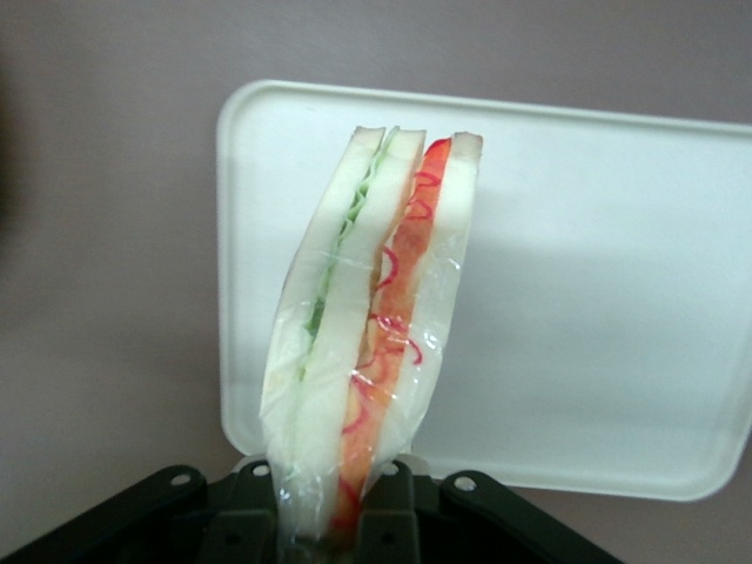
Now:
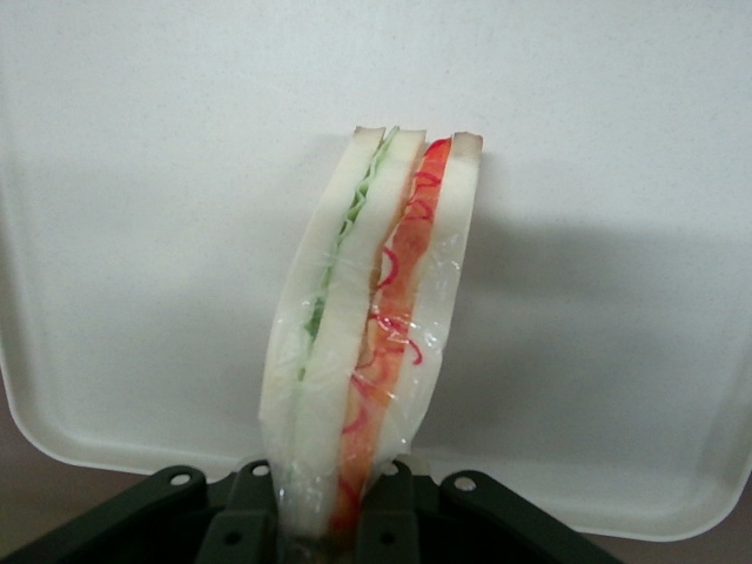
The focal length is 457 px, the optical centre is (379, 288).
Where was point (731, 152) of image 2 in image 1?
[724, 241]
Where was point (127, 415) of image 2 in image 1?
hidden
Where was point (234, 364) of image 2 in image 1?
hidden
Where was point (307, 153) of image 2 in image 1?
hidden
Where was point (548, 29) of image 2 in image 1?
[615, 170]
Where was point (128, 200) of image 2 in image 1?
hidden
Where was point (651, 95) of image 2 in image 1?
[677, 208]
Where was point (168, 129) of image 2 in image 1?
hidden
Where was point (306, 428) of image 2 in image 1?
moved
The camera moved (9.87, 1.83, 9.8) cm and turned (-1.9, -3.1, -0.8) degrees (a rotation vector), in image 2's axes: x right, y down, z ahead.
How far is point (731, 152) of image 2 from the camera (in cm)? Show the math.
In image 1: (724, 241)
Lens distortion: small
With the camera's turn undone = (724, 241) rotated by (1.9, 3.1, 0.8) degrees = (767, 228)
Shift in y = 228 - 152 = 76 px
Pixels from centre = 228 - 288 = -60 px
Depth = (focal length · move down - pixels from centre · move ahead) / shift = (457 · 1.83 - (-60) · 9.8) / 76 = (836.31 - (-588)) / 76 = 1424.31 / 76 = 18.7 cm
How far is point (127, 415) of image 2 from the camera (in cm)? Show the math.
In image 1: hidden, so can't triangulate
Depth by eye ≈ 25.0 cm
